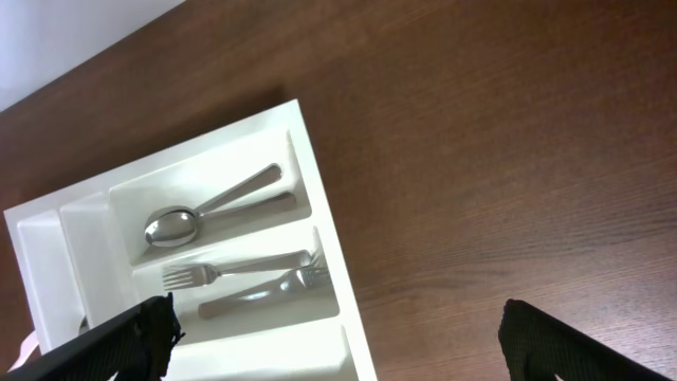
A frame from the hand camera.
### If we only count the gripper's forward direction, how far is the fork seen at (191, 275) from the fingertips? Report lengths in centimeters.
27 centimeters ahead.

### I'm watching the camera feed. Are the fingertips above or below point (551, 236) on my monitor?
The fingertips appear below point (551, 236) in the image.

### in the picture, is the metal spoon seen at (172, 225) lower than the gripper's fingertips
No.

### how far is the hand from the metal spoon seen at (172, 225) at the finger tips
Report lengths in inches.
About 15 inches straight-line.

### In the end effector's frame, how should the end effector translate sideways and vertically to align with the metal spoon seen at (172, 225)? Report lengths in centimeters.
You'd move 20 centimeters left and 14 centimeters down.

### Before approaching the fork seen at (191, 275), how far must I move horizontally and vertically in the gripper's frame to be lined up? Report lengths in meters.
It's 0.18 meters left and 0.20 meters down.

